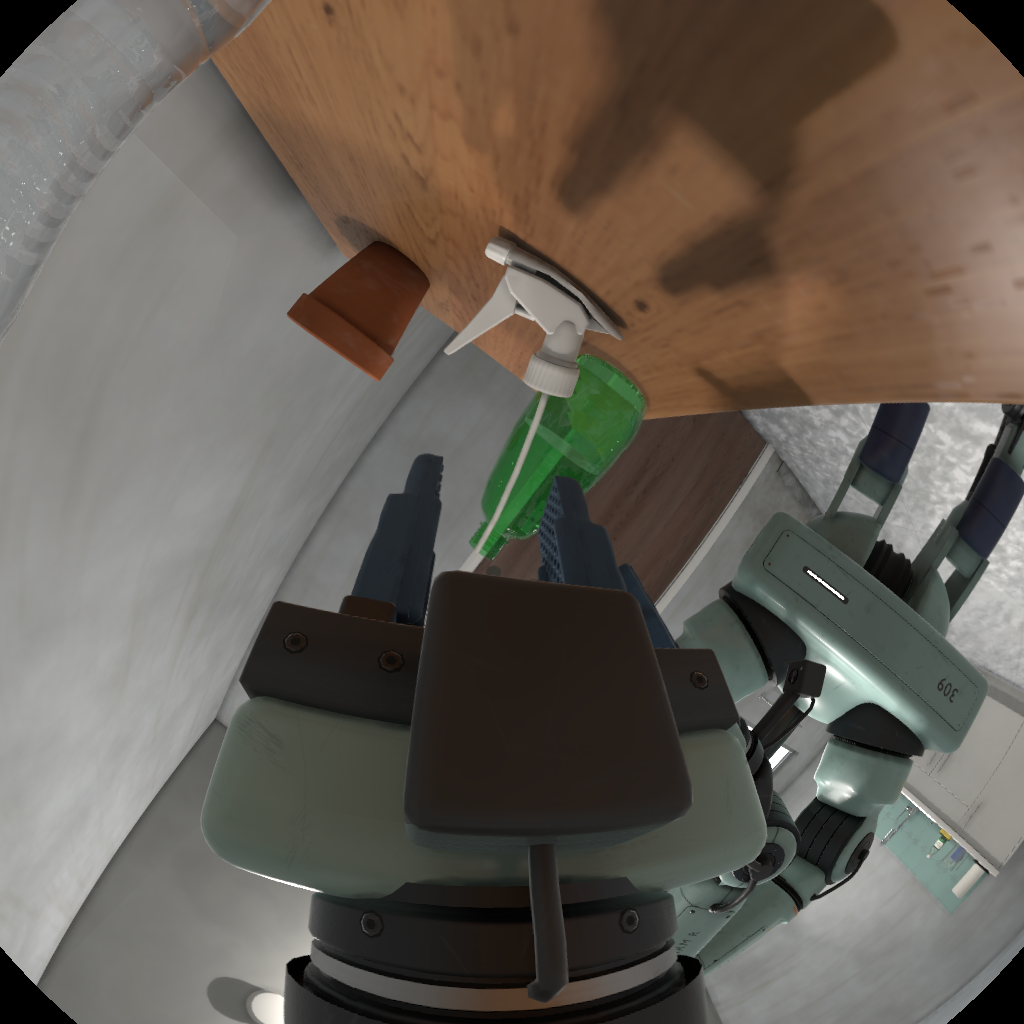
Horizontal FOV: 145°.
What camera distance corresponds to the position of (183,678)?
881mm

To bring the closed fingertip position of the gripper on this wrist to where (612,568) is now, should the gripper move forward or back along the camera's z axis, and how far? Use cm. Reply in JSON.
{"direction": "back", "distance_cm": 4.5}

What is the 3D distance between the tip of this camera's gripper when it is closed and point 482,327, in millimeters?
113

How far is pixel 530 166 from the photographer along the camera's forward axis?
0.124 m

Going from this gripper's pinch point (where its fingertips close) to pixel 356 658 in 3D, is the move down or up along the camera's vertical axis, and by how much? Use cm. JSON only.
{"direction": "down", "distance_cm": 3.2}

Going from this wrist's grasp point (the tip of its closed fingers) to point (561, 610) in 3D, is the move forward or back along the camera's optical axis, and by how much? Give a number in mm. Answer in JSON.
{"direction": "back", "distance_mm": 105}

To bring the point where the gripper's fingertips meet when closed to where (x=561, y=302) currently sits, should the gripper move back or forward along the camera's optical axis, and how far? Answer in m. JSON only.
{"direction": "forward", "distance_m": 0.039}

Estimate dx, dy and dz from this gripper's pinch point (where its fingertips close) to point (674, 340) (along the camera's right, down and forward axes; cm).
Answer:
(9.1, -8.2, 2.7)

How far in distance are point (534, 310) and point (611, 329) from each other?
0.142ft

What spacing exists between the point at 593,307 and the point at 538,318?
0.031m

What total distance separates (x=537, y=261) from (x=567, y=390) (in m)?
0.075

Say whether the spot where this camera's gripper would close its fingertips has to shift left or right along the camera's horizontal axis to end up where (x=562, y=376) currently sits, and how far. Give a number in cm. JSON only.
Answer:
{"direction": "right", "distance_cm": 3.5}

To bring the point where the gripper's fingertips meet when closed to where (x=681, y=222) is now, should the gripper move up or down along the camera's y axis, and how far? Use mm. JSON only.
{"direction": "up", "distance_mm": 94}

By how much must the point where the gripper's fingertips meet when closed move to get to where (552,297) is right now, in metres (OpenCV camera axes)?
(0.029, -0.109, 0.038)

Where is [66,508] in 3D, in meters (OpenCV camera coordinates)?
(-0.472, -0.004, 0.240)

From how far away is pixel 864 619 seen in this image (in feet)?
0.986

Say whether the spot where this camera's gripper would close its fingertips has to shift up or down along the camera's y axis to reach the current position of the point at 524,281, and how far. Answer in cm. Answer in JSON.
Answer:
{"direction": "up", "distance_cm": 11.8}

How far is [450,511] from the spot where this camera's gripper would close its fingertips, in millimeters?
1470

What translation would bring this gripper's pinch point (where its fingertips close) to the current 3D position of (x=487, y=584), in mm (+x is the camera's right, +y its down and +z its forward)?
(4, 16, -103)

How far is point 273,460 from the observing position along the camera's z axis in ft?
2.510
